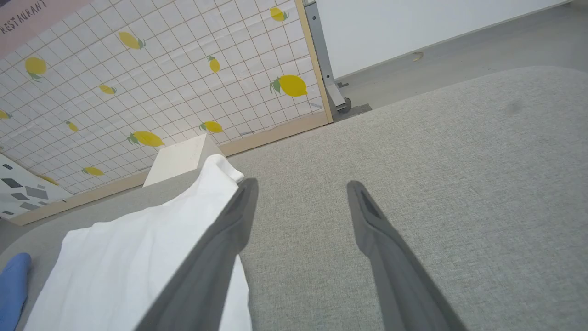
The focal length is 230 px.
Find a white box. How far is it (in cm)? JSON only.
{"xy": [182, 158], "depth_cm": 81.2}
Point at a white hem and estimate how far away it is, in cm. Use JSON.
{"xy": [152, 257], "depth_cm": 22.3}
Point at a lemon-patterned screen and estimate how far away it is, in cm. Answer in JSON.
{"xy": [160, 82], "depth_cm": 72.2}
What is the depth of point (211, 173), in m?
0.26
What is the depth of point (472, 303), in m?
0.14
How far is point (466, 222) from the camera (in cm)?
17.6
